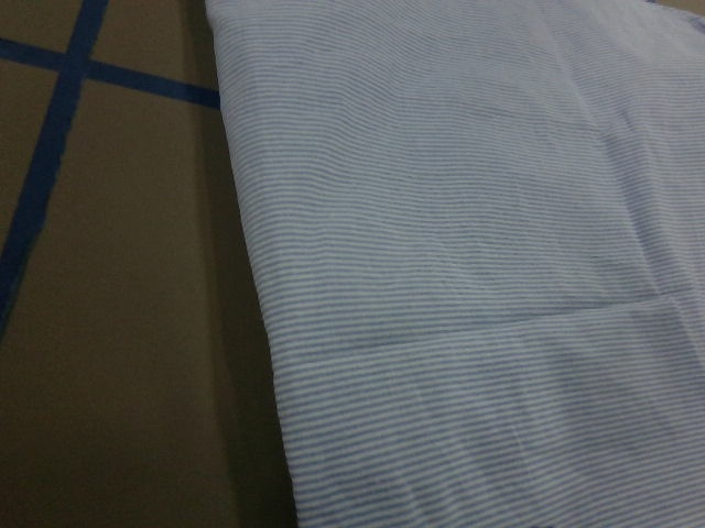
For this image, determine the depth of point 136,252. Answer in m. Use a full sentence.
Point 136,252 lies at roughly 0.186 meters from the camera.
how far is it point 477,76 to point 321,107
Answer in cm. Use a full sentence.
The Euclidean distance from point 477,76 to point 321,107 measures 9.4 centimeters.
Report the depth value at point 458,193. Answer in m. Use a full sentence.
Point 458,193 lies at roughly 0.222 meters from the camera.
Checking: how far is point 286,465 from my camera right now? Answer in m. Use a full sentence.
Point 286,465 appears at a camera distance of 0.176 meters.
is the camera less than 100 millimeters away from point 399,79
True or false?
False.
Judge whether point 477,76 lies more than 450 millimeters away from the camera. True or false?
False.
